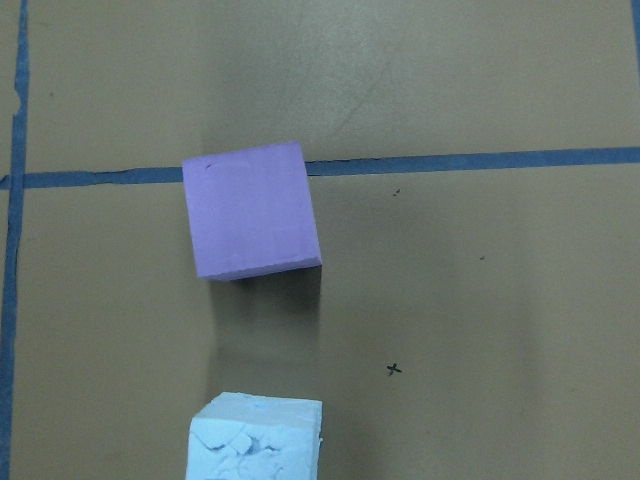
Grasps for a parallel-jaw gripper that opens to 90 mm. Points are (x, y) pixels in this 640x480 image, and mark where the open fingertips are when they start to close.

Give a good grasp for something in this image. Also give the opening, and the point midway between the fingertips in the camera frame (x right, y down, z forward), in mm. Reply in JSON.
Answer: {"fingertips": [[185, 229], [333, 205]], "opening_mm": 83, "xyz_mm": [-34, -12, 256]}

